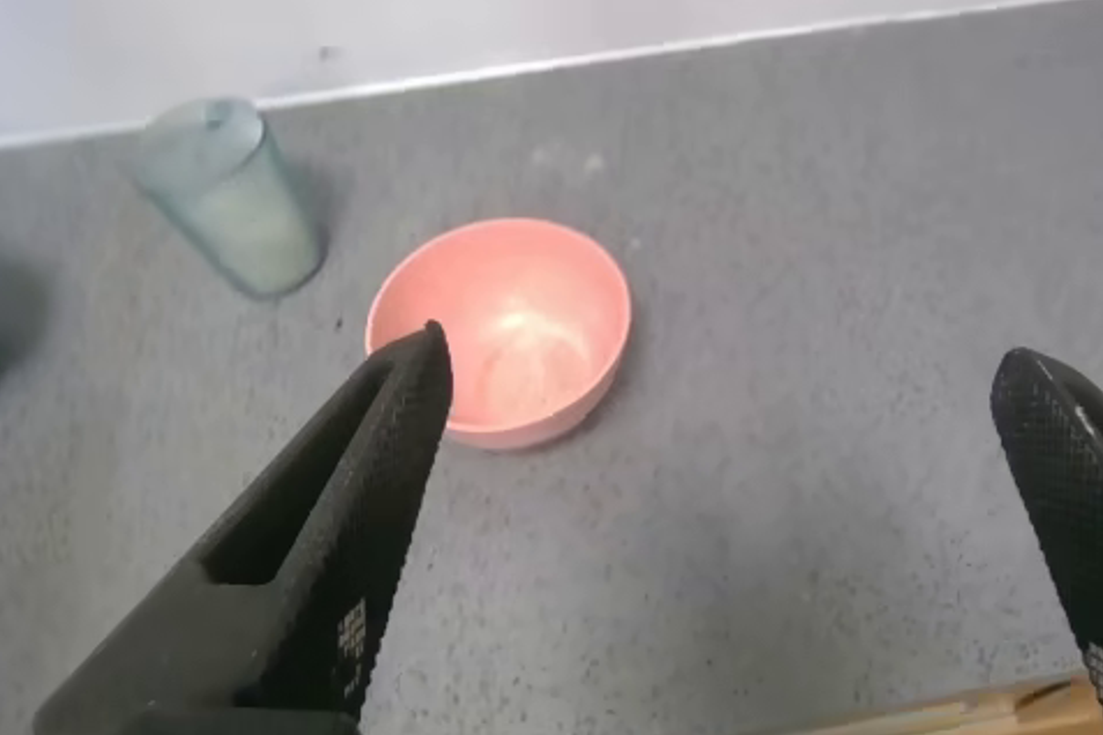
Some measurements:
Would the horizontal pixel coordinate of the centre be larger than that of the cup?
yes
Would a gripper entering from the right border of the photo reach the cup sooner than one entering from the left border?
no
